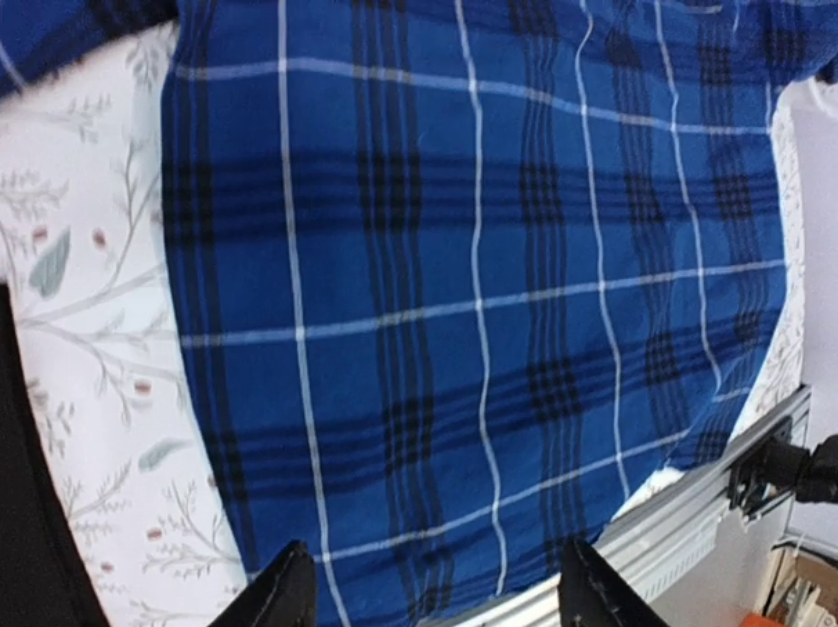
Operator: Going by the image alone, is the blue plaid shirt seen at (473, 234) on the right or the left of the cloth seen at (79, 138)?
Robot: Right
Operator: Is the blue plaid shirt seen at (473, 234) farther from or closer to the camera than the cloth seen at (79, 138)? State which.
Robot: Farther
Operator: I need the gripper to get closer to the cloth seen at (79, 138). In the image, should it go down or up?
Robot: Up
Operator: If the blue plaid shirt seen at (473, 234) is your reference, is the cloth seen at (79, 138) up or down in this image?
Robot: Up
